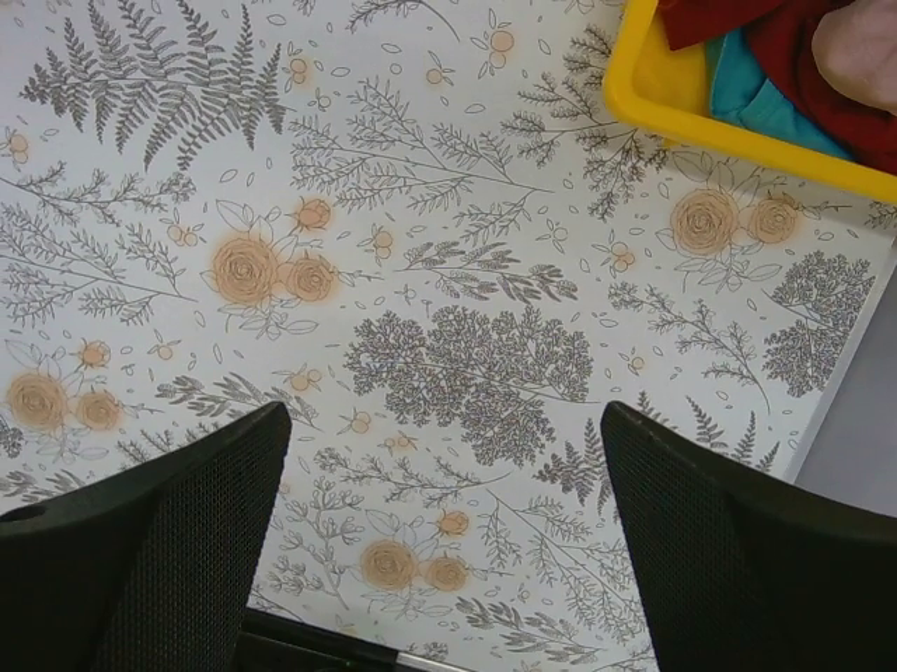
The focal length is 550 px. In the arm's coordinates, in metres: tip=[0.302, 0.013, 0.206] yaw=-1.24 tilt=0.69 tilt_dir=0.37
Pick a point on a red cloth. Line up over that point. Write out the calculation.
Red cloth: at (693, 21)
Where the gripper would land: (457, 315)
Gap right in the picture ≈ 0.124 m
Gap up in the picture ≈ 0.160 m
Picture right, in the arm's axes = (cos(yaw), sin(yaw)) = (cos(-1.24), sin(-1.24)) = (0.325, -0.946)
Picture up, in the arm's axes = (-sin(yaw), cos(yaw)) = (0.946, 0.325)
Move = gap right * picture right + gap up * picture up = 0.124 * (0.325, -0.946) + 0.160 * (0.946, 0.325) = (0.192, -0.065) m
Target = tip + move = (0.302, 0.013) + (0.192, -0.065) = (0.494, -0.052) m
Distance to move = sqrt(0.192^2 + (-0.065)^2) = 0.203 m
Already lined up (within 0.02 m)? 0.203 >= 0.02, so no
